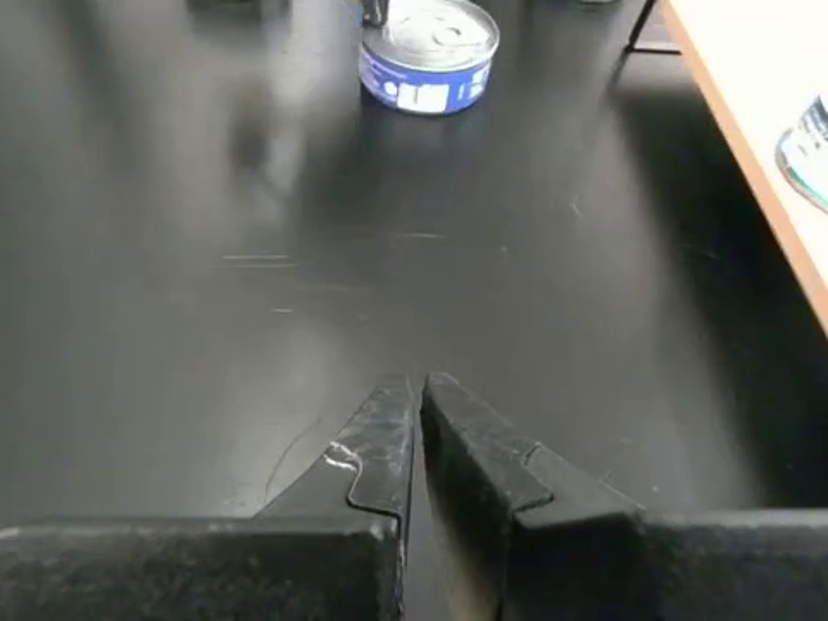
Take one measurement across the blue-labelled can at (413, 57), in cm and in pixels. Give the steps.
Physical size: about 8.1 cm
Endpoints: (359, 57), (492, 57)
Size in pixels = 492 - 359 = 133 px
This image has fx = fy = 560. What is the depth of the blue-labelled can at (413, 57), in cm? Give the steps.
Distance = focal length * physical size / size in pixels = 560 * 8.1 / 133 = 34.1 cm
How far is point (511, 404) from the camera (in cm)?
24.2
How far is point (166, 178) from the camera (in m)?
0.304
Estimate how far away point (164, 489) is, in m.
0.214
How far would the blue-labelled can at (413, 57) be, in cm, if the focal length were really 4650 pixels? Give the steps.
Distance = focal length * physical size / size in pixels = 4650 * 8.1 / 133 = 283.2 cm
